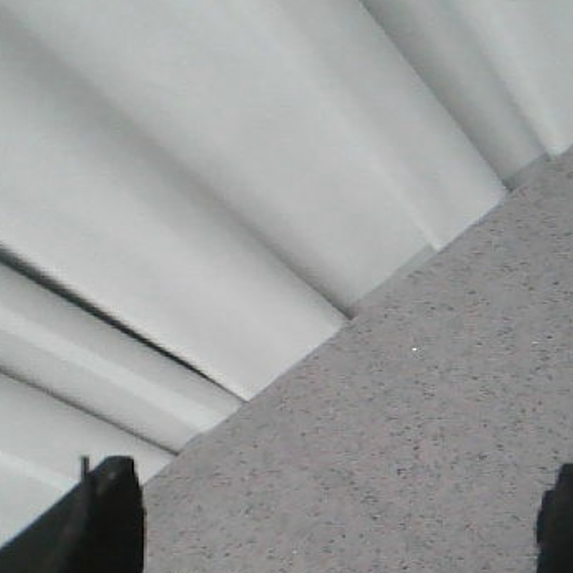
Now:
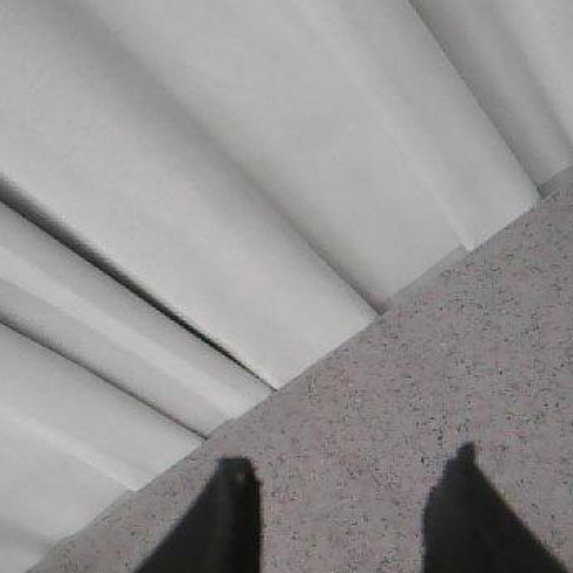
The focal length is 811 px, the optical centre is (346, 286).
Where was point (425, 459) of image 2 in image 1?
[401, 471]
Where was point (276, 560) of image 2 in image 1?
out of view
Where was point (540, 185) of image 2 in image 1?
[507, 180]
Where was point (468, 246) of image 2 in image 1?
[436, 246]
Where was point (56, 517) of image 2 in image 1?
hidden
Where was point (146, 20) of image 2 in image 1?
[82, 28]
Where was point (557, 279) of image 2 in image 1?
[529, 278]
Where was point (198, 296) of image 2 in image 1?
[157, 313]
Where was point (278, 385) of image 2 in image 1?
[248, 397]
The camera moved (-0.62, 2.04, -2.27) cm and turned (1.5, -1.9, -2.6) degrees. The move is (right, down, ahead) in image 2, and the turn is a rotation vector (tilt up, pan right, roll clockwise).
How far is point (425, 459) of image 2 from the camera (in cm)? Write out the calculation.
In image 1: (401, 471)
Lens distortion: small
Without the rotation = (401, 471) rotated by (-1.5, 1.9, 2.6) degrees = (419, 497)
Disparity in y = 497 - 459 = 38 px
Pixels from centre = 497 - 286 = 211 px
Depth = (focal length · move down - pixels from centre · move ahead) / disparity = (811 · 2.04 - 211 · (-2.27)) / 38 = (1654.44 - (-478.97)) / 38 = 2133.41 / 38 = 56.1 cm
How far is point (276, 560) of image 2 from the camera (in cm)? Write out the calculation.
In image 1: out of view, so can't triangulate
Depth by eye ≈ 57.7 cm
